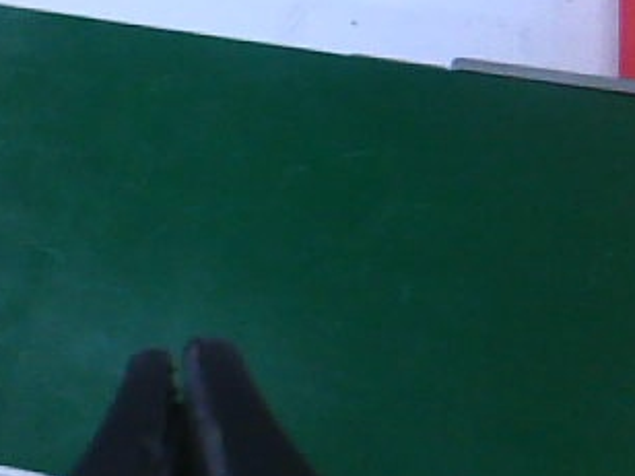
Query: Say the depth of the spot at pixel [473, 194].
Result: 317 millimetres
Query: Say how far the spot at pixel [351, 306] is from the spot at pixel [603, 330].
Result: 71 millimetres
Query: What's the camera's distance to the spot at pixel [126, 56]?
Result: 318 millimetres
